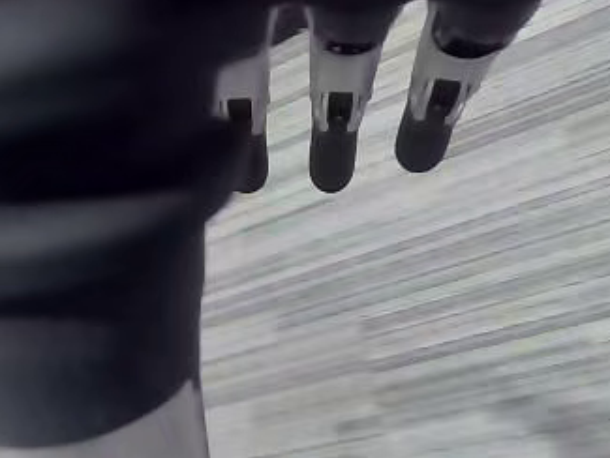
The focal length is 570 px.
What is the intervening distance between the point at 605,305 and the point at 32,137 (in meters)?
0.613

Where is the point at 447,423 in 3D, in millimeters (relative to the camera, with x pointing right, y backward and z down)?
(149, -582, 203)

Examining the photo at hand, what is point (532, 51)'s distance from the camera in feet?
2.295

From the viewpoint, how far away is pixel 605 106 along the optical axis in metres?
0.641

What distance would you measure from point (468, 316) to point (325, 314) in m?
0.165

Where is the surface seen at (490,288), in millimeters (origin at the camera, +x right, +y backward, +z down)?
(196, -615, 64)

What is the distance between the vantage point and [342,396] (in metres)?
0.636

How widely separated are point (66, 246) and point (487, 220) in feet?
2.085

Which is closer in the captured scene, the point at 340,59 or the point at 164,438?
the point at 164,438

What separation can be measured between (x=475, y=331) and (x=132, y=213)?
1.967 feet

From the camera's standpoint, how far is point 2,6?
4.0 cm

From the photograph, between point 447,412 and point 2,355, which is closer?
point 2,355

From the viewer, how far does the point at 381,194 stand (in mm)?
710

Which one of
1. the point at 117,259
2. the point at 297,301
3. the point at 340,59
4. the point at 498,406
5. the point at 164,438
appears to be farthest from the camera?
the point at 297,301

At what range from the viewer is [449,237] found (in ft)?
2.149

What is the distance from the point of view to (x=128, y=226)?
0.158ft

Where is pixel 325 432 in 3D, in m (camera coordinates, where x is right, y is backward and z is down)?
(0.024, -0.630, 0.234)

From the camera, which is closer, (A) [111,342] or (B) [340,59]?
(A) [111,342]

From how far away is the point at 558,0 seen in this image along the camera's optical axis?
0.711 metres

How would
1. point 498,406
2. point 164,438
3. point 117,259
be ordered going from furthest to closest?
point 498,406, point 164,438, point 117,259

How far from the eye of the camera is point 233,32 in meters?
0.050

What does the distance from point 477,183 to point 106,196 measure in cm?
65.3

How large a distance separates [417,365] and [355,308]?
0.099 m
